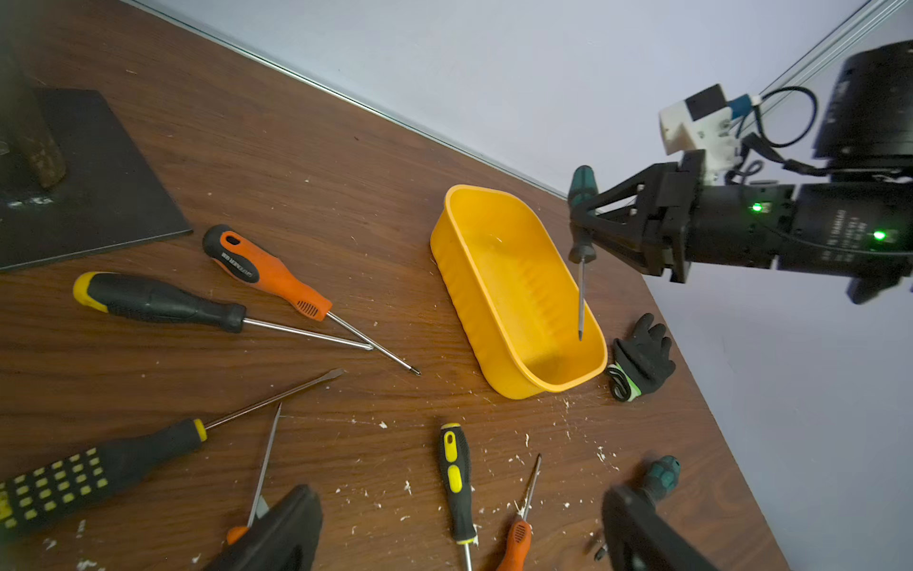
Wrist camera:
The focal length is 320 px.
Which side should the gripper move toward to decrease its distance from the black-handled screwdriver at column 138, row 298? left
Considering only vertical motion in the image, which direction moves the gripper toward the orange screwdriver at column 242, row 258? up
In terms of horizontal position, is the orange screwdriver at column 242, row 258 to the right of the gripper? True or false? false
